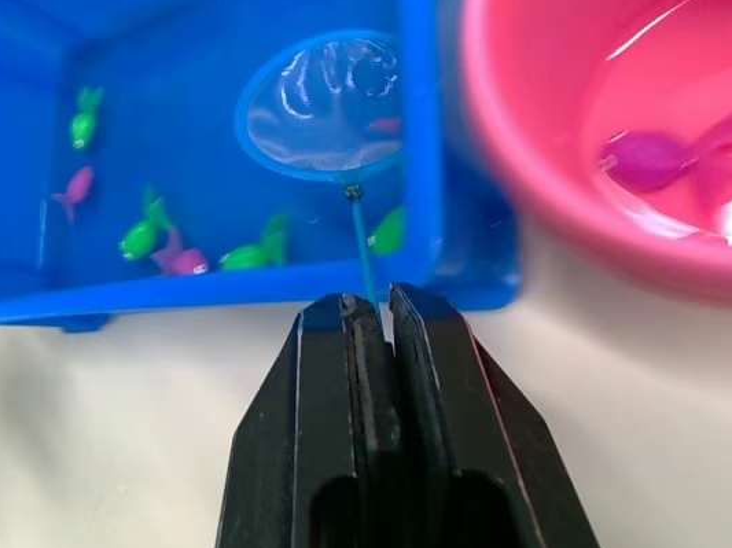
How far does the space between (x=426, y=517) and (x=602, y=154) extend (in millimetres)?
141

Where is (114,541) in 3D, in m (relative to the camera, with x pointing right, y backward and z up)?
(-0.131, -0.273, -0.140)

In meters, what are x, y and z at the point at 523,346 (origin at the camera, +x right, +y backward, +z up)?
(0.053, -0.183, -0.025)

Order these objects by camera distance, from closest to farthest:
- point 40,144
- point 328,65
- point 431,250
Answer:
point 431,250, point 328,65, point 40,144

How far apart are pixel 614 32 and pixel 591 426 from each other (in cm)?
12.1

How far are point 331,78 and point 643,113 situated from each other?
108mm

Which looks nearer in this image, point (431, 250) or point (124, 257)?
point (431, 250)

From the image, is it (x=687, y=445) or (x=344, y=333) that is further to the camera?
(x=687, y=445)

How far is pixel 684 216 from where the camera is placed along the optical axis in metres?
0.158

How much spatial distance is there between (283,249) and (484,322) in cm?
8.3

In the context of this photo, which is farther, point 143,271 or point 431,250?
point 143,271

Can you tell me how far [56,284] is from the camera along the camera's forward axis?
30.2cm

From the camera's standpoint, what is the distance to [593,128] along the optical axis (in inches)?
6.75

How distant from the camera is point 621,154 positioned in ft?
0.541

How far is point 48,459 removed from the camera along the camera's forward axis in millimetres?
307

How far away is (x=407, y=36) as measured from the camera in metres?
0.141

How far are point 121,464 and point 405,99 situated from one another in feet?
0.795

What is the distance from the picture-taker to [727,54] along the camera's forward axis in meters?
0.159

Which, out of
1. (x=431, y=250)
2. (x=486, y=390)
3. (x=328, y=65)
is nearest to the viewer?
(x=486, y=390)

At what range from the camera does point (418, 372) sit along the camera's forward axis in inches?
2.69

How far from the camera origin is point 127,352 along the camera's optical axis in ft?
0.907

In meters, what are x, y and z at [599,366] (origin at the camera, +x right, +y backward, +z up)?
(0.073, -0.170, -0.029)

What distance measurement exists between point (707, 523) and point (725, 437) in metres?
0.025
